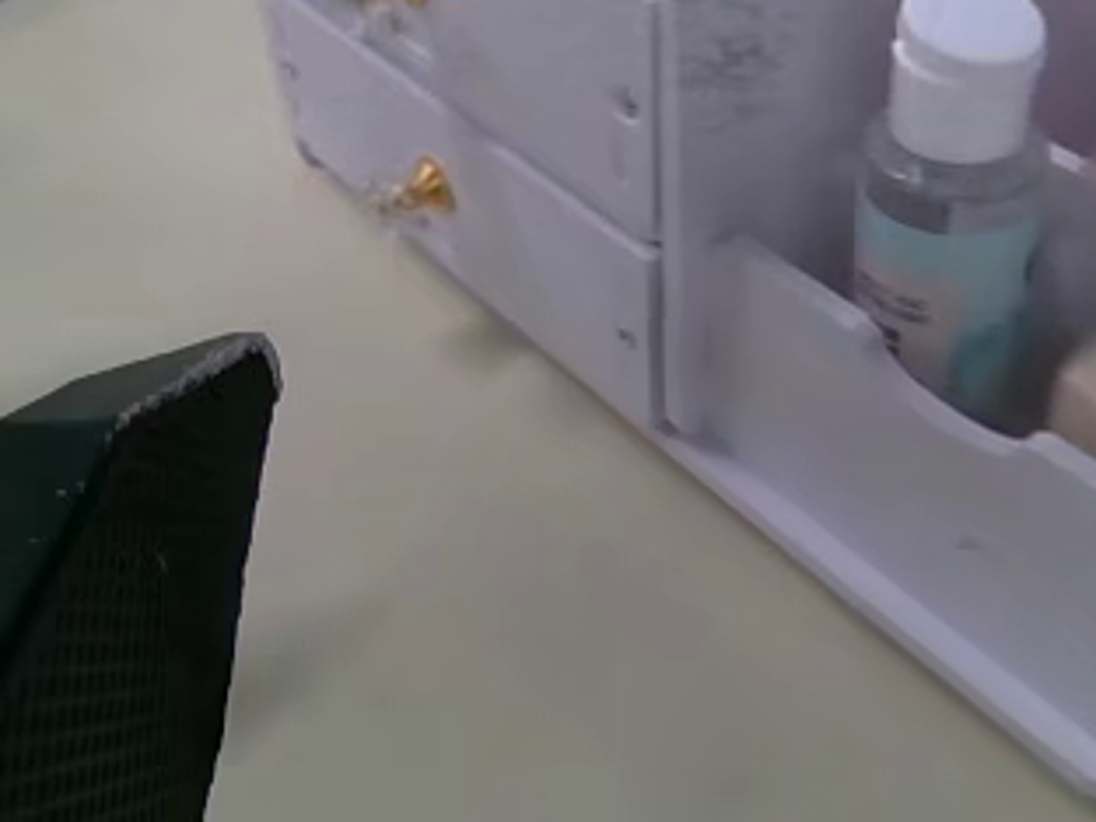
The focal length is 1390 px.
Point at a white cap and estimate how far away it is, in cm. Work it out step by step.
Location: (971, 33)
Edge pixels: (893, 56), (1034, 81)
Size in the image = √((1034 − 893)² + (81 − 56)²) = 143 px
True size ≈ 2.3 cm
Distance from the camera = focal length × true size / size in the image = 1390 × 2.3 / 143 = 22.4 cm
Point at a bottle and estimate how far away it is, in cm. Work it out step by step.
Location: (954, 148)
Edge pixels: (861, 180), (1041, 204)
Size in the image = √((1041 − 861)² + (204 − 180)²) = 182 px
True size ≈ 3.0 cm
Distance from the camera = focal length × true size / size in the image = 1390 × 3.0 / 182 = 22.9 cm
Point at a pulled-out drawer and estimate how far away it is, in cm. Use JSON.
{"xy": [512, 236], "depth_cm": 30.5}
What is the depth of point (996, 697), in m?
0.248
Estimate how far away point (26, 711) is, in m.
0.061
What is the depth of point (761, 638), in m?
0.272
